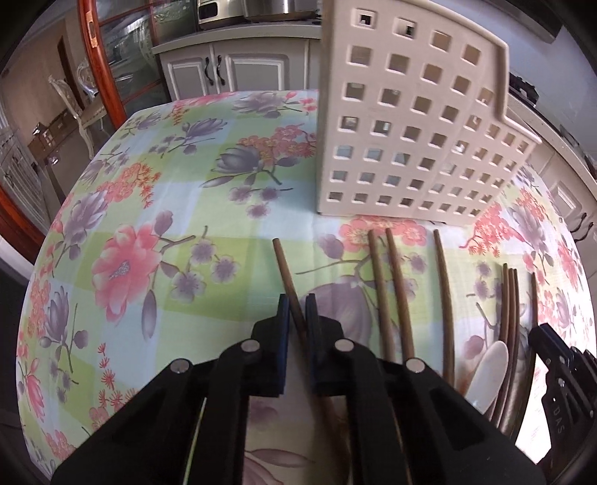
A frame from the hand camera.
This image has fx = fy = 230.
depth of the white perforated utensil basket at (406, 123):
9.4 cm.
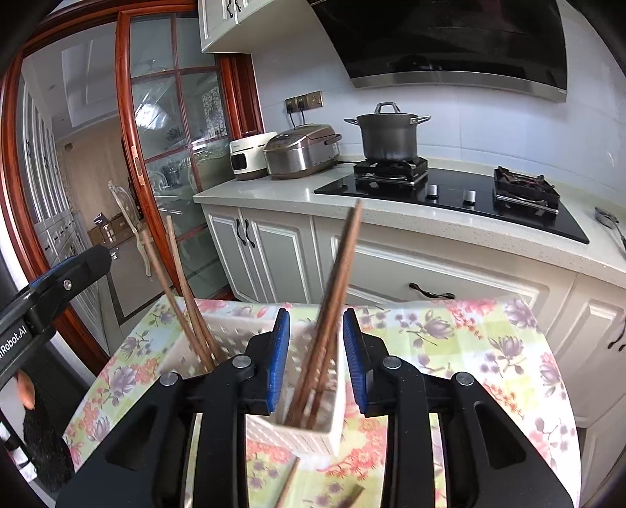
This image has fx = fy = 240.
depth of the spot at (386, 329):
35.5 cm.
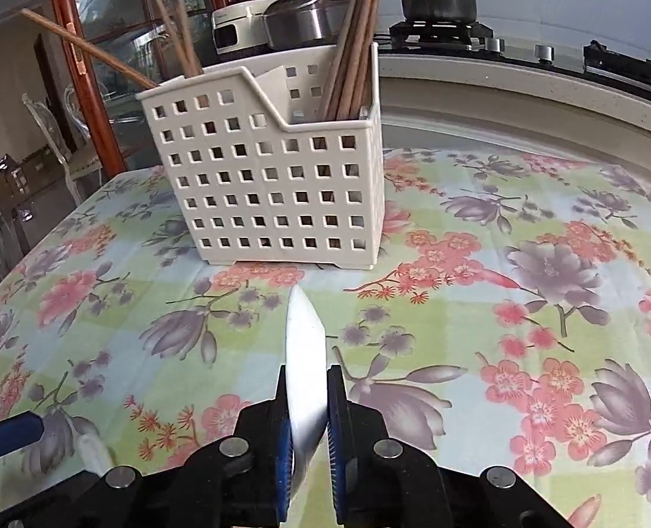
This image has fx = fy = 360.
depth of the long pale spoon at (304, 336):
10.5 cm.
